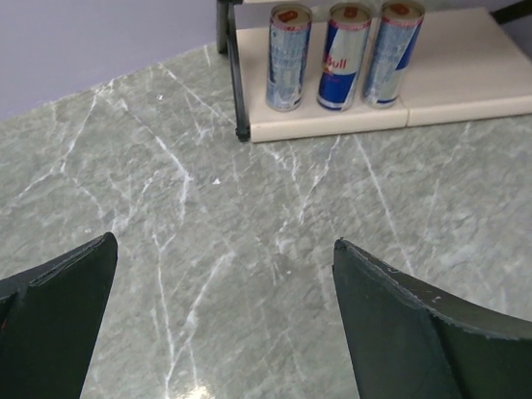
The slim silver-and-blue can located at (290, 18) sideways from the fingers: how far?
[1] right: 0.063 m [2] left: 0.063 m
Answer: 1
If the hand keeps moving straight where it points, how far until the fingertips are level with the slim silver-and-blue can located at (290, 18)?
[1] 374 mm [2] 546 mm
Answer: 1
